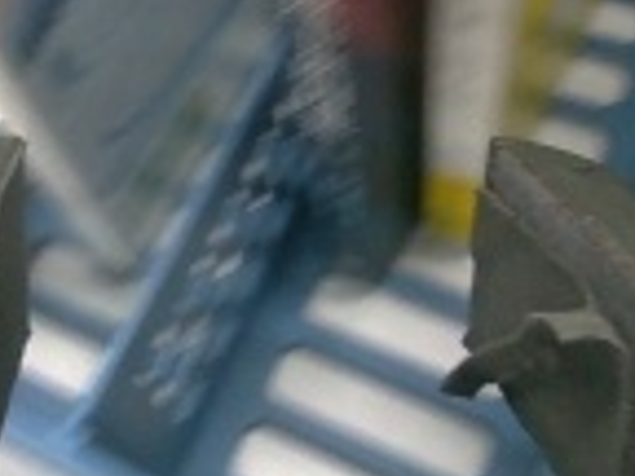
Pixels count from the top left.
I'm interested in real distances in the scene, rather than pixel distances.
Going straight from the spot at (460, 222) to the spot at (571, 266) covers 18 centimeters.
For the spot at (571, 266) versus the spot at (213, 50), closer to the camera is the spot at (571, 266).
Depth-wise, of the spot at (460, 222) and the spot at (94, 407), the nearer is the spot at (94, 407).
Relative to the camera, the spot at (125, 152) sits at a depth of 25 centimeters.
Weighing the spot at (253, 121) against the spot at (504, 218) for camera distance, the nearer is the spot at (504, 218).
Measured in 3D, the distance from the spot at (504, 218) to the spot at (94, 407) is 11 centimeters.
